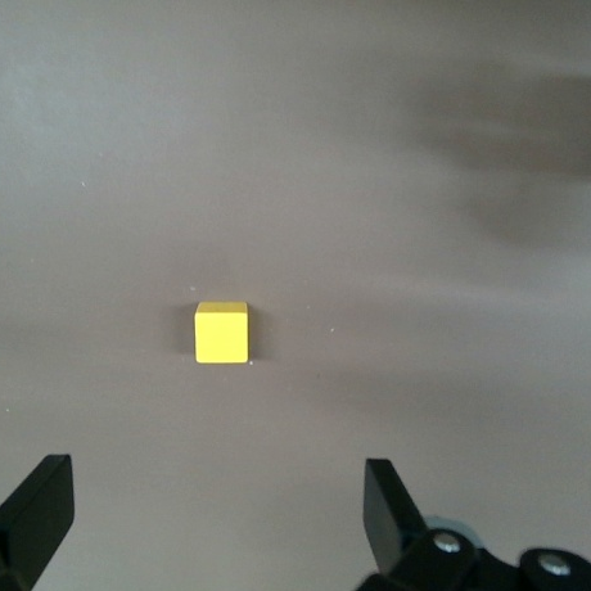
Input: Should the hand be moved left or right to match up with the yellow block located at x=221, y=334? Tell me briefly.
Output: Left, as far as I can tell.
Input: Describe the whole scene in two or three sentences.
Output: A small yellow block sits alone on a plain grey surface, with faint shadows on either side of it. Two black gripper fingers reach in from the bottom corners, and the right one has visible metal screws. A darker, blurry shadow or reflection falls across the upper right.
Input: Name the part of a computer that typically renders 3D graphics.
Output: The graphics processor (GPU)
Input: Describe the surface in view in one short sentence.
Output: It is a smooth, plain grey surface with a few tiny pale specks.
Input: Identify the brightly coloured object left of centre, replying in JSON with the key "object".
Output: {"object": "yellow cube-shaped block"}
